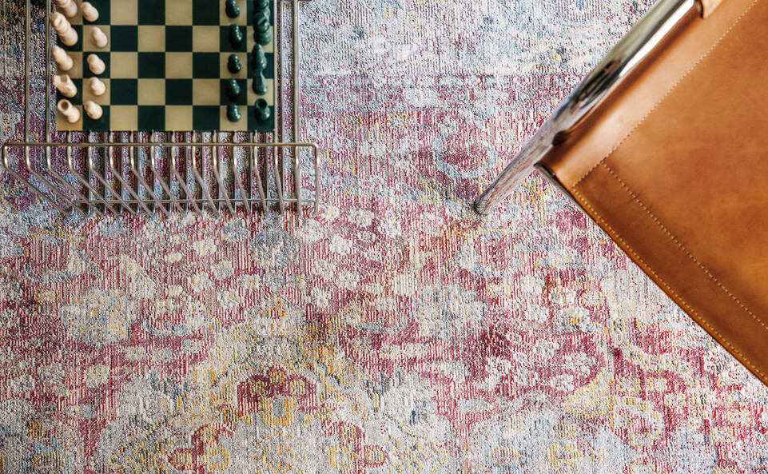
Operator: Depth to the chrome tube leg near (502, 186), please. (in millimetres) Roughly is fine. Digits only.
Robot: 1124
